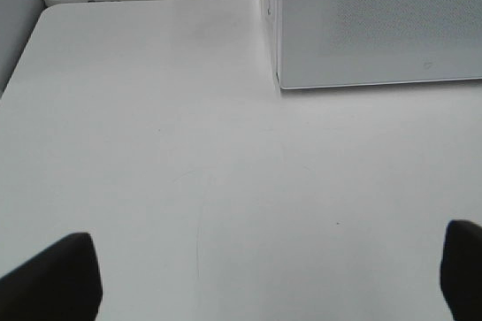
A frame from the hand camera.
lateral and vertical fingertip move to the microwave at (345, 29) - Right 85 millimetres, then up 42 millimetres
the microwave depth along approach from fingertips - 392 millimetres
